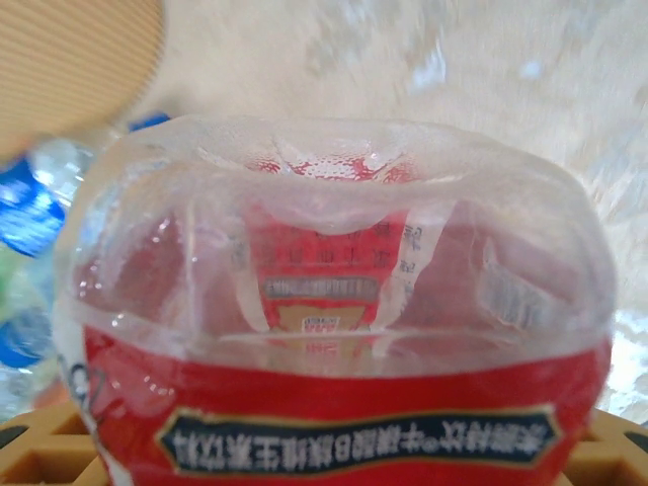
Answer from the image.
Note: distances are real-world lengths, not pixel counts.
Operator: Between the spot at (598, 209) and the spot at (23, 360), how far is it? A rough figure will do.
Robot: around 316 mm
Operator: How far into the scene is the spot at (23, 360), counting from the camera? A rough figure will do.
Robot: around 229 mm
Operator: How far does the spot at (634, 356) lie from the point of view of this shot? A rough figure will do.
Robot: around 183 mm
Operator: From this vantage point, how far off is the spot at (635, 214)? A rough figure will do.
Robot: around 181 mm
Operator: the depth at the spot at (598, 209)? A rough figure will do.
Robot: around 184 mm
